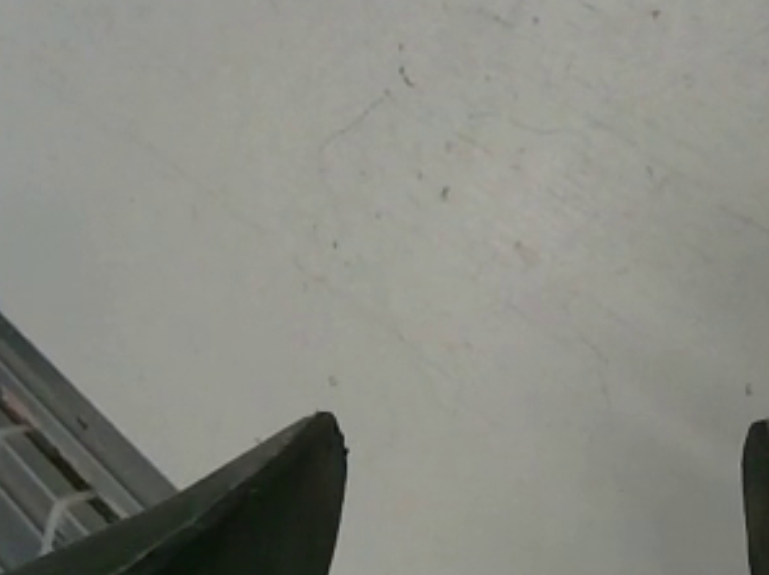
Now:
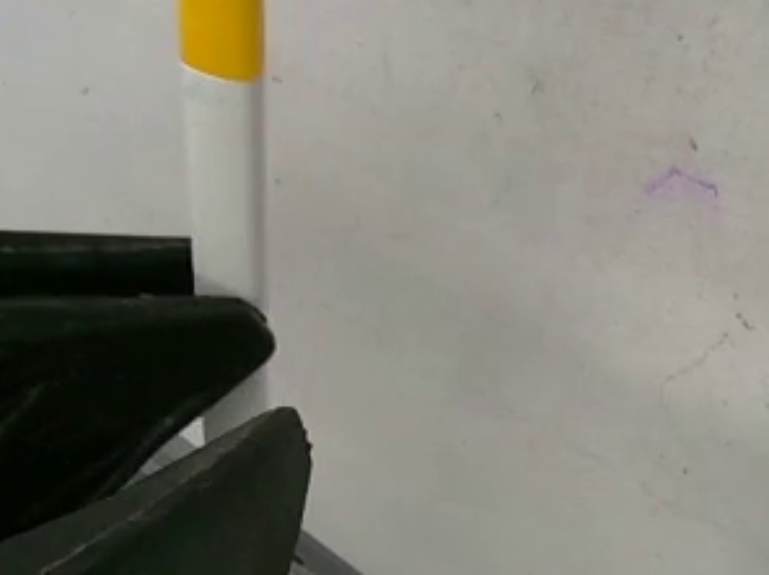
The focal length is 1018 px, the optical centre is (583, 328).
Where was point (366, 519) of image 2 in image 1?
[38, 283]
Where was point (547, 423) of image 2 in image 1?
[211, 184]
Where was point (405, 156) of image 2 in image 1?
out of view
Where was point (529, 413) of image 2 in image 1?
[195, 171]
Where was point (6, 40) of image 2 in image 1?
out of view
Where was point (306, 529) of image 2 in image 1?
out of view
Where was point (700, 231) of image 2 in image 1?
out of view
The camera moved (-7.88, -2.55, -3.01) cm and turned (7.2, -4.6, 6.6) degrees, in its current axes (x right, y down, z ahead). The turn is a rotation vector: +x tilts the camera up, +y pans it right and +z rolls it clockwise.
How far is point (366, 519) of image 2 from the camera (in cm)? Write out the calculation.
Same point in image 1: (38, 283)
Lens distortion: small
With the camera's turn undone = (38, 283) rotated by (-7.2, 4.6, -6.6) degrees = (142, 467)
Shift in x = 142 - 366 = -224 px
Pixels from centre = 142 - 583 = -441 px
Depth = (focal length * move right - pixels from centre * move ahead) / shift = (1018 * (-7.88) - (-441) * (-3.01)) / (-224) = (-8021.84 - 1327.41) / (-224) = -9349.25 / (-224) = 41.7 cm
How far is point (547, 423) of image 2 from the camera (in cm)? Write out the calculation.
Same point in image 1: (211, 184)
Lens distortion: small
With the camera's turn undone = (211, 184) rotated by (-7.2, 4.6, -6.6) degrees = (297, 352)
Shift in x = 297 - 547 = -250 px
Pixels from centre = 297 - 583 = -286 px
Depth = (focal length * move right - pixels from centre * move ahead) / shift = (1018 * (-7.88) - (-286) * (-3.01)) / (-250) = (-8021.84 - 860.86) / (-250) = -8882.7 / (-250) = 35.5 cm
